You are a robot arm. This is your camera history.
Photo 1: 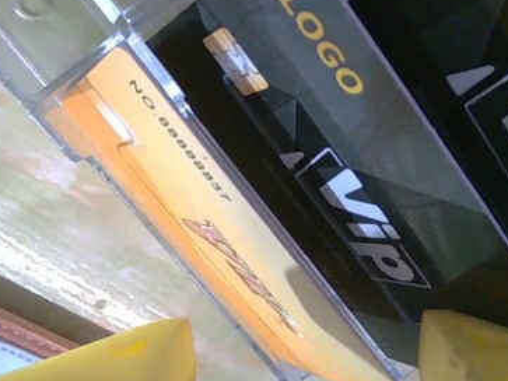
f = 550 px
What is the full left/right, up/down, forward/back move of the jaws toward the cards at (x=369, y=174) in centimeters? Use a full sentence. Measured from the fingertips in the gripper frame, the cards at (x=369, y=174) lies 0.9 centimetres to the right, 3.3 centimetres up and 0.1 centimetres back.
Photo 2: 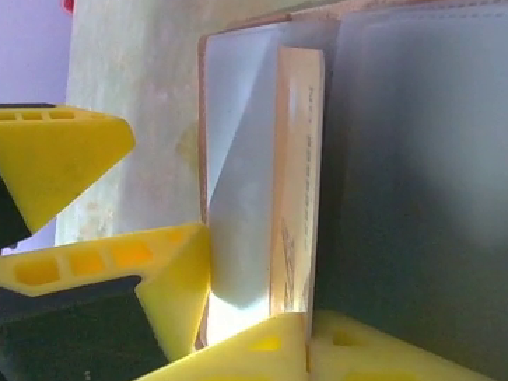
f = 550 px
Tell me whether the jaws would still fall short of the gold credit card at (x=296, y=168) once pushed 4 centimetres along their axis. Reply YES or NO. NO.
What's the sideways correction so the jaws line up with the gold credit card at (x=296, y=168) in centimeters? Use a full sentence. The off-center distance of the gold credit card at (x=296, y=168) from the gripper centerline is 0.2 centimetres to the left.
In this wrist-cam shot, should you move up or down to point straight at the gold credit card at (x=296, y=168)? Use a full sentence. Aiming the end effector at the gold credit card at (x=296, y=168) requires, in the camera image, a move up.
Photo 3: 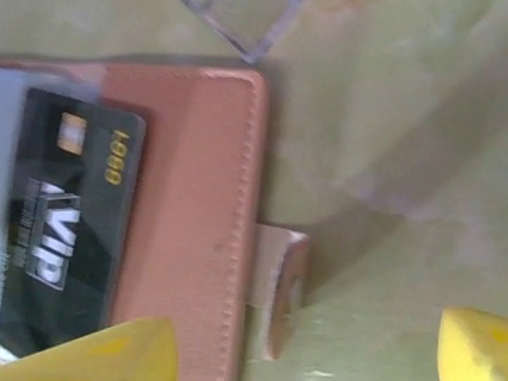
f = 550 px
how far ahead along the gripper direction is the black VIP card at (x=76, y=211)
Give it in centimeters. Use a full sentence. Measured along the approach axis, the fingertips are short of the black VIP card at (x=76, y=211) by 7.3 centimetres.
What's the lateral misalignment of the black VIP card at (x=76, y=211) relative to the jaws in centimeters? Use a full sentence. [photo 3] The sideways correction needed to align the end effector with the black VIP card at (x=76, y=211) is 7.0 centimetres to the left.
